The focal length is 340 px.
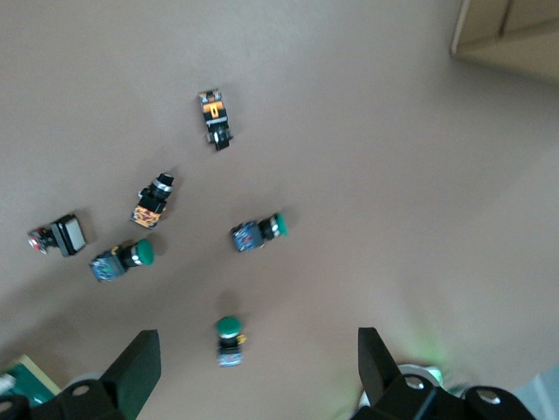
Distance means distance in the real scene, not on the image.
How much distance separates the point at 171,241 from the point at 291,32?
0.340 meters

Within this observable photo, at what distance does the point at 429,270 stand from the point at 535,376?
424mm

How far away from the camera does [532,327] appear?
70.3 centimetres

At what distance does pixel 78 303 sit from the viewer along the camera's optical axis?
0.508 meters

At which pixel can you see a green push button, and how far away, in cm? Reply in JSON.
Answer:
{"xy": [228, 333], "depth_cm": 53.3}

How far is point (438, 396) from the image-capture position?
0.327 ft

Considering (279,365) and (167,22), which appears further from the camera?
(279,365)

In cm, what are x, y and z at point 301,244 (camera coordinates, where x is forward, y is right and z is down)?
(54.7, 3.3, 5.3)

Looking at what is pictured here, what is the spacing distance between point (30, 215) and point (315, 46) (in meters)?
0.454

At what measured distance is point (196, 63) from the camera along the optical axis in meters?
0.440

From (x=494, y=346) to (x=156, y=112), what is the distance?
78.1cm

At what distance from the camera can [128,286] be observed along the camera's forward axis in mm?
514

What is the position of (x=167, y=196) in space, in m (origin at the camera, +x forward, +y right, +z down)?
(0.467, -0.158, -0.021)

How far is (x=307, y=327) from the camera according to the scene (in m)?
0.598

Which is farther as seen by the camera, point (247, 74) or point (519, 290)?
point (519, 290)

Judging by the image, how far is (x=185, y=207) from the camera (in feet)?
1.622

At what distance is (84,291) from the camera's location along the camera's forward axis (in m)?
0.504

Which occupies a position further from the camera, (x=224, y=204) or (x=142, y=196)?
(x=224, y=204)
